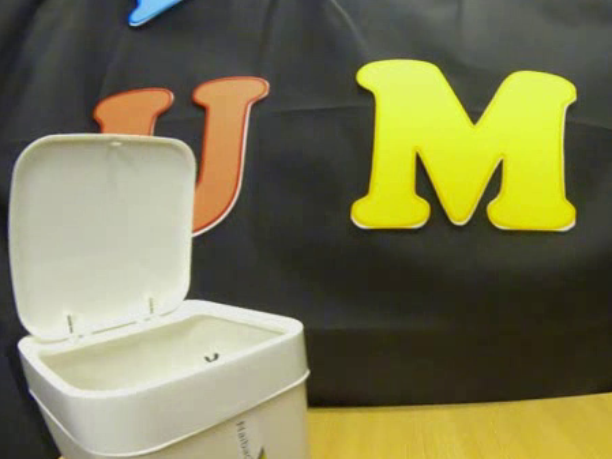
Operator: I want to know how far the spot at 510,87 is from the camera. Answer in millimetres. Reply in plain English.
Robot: It's roughly 600 millimeters from the lens.
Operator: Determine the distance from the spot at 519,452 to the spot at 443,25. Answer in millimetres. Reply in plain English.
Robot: 755 millimeters
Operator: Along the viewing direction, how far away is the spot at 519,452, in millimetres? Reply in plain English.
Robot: 455 millimeters from the camera.
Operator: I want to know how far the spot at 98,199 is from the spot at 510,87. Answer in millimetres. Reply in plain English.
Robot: It's about 584 millimeters.
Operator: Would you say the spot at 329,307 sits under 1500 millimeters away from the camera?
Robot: Yep
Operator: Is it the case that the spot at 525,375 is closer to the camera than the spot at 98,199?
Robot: Nope
